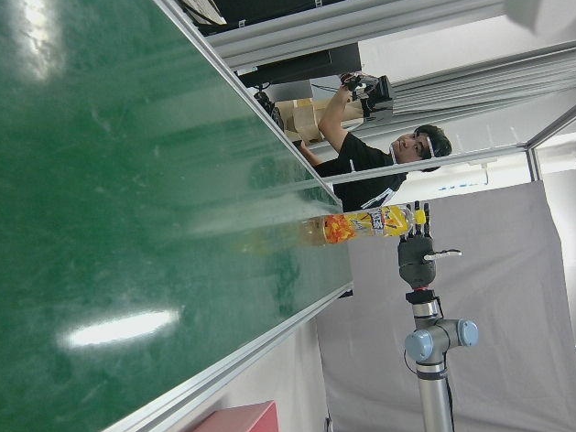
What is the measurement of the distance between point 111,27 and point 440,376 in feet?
3.79

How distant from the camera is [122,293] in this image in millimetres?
208

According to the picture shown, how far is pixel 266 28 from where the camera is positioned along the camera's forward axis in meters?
0.56

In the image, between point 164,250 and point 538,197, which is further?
point 538,197

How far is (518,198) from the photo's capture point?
5.040 ft

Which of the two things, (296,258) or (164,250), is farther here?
(296,258)

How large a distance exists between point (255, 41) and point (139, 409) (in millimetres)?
493

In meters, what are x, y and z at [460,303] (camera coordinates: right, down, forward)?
(0.638, 0.324, 1.565)

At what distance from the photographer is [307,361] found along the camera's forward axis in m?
1.43

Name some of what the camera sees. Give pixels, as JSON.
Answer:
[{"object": "person", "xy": [360, 191]}]

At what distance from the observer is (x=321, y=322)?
1.67 m

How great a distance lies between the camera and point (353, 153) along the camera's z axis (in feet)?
5.89

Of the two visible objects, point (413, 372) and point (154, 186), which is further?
point (413, 372)

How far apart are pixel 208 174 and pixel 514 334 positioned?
1531mm

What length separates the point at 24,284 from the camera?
0.509 feet

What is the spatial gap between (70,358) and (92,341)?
0.01 meters

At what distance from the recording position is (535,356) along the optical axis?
4.871 ft

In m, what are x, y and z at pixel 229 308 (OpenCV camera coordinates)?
(-0.047, 0.075, 0.340)
